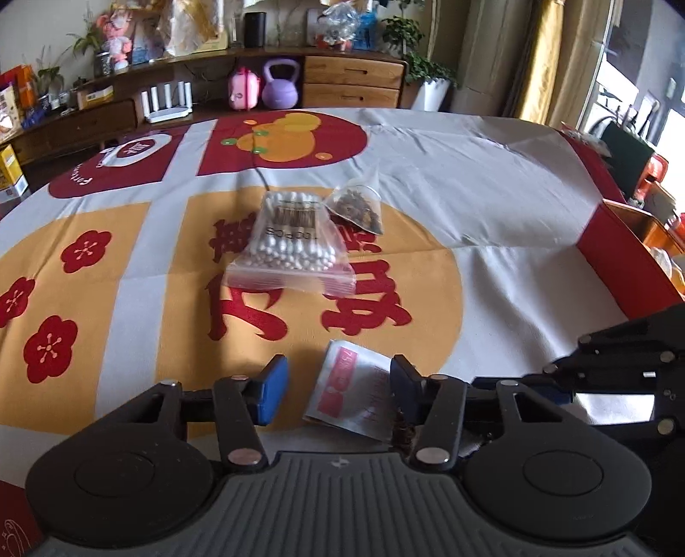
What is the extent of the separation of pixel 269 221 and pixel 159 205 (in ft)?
0.42

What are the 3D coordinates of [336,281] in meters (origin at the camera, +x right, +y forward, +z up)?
(-0.001, 0.196, 0.002)

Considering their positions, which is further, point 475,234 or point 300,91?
point 300,91

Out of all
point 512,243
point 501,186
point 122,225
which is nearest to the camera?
point 122,225

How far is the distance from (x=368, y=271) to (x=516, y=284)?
119 millimetres

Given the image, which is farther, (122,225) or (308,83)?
(308,83)

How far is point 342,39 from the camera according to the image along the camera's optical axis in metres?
1.23

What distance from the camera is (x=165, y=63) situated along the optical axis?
1.07 meters

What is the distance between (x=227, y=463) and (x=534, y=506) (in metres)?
0.06

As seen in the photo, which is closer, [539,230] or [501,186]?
[539,230]

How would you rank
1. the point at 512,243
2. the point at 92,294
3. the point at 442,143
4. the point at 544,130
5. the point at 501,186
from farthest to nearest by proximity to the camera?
1. the point at 544,130
2. the point at 442,143
3. the point at 501,186
4. the point at 512,243
5. the point at 92,294

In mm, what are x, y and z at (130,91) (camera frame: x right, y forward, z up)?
(-1036, 1122, 957)

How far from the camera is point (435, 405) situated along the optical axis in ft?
0.25

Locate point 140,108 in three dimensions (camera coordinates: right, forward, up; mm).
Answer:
(-961, 1158, 855)

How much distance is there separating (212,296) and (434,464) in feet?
0.54

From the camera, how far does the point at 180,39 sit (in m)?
1.09

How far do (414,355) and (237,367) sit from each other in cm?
9.7

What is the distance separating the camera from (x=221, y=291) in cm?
18.5

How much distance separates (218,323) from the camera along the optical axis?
17.0 centimetres

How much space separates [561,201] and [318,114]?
38.4 cm

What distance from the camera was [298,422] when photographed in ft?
0.46

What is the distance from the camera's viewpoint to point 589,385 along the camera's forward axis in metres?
0.10

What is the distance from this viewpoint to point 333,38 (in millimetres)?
1218
